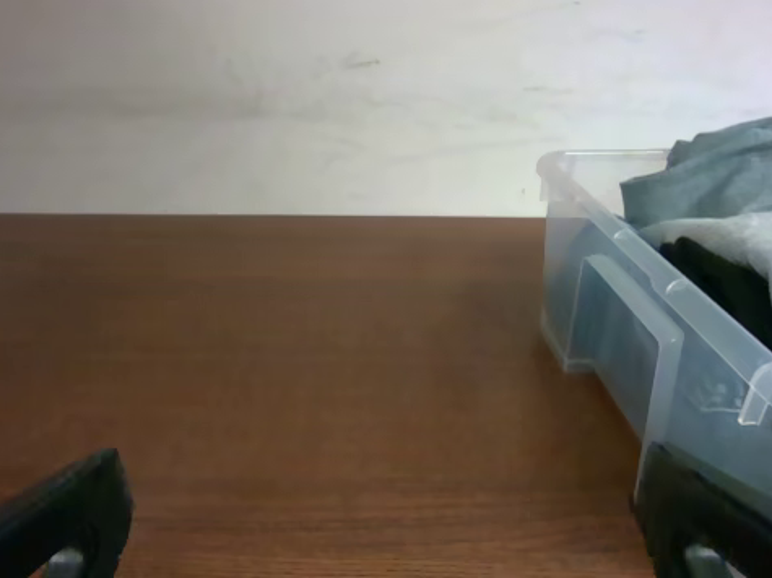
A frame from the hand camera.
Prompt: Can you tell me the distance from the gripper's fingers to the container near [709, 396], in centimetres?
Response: 20.6

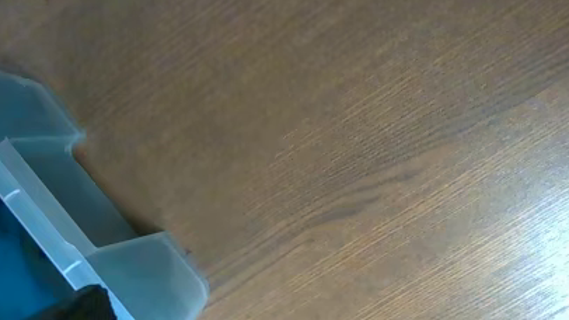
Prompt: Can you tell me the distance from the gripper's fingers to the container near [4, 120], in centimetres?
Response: 28.0

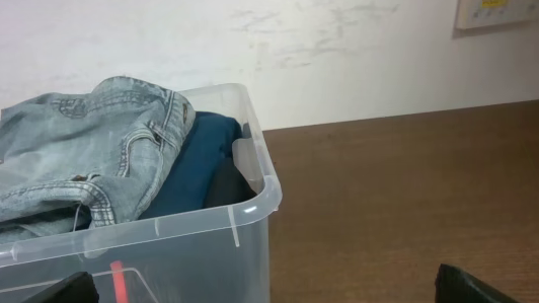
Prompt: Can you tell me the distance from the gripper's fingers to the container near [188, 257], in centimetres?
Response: 12.0

